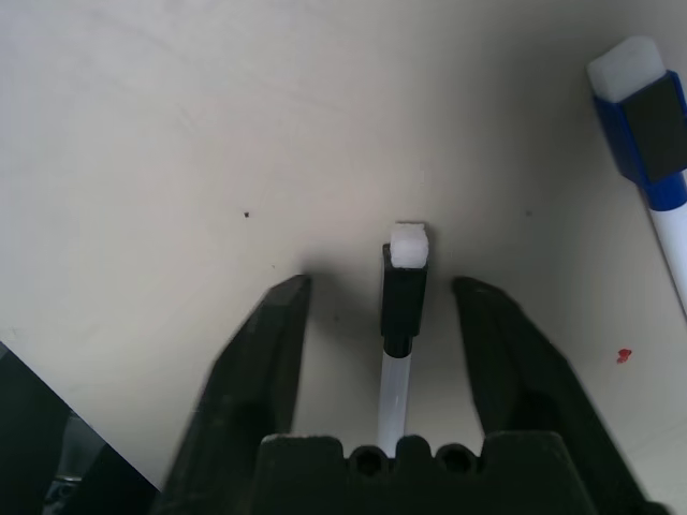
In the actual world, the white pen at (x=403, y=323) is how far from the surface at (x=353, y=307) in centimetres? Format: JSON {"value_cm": 1.8}
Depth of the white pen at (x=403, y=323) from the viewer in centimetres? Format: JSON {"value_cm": 12.4}
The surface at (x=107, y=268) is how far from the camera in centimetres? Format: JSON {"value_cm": 12.9}
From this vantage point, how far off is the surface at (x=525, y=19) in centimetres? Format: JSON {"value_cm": 9.2}
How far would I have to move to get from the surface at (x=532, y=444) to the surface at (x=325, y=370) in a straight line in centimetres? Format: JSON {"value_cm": 9.3}
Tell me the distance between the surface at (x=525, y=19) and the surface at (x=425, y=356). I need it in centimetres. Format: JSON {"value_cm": 10.1}
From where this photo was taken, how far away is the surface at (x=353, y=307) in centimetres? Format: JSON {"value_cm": 13.4}
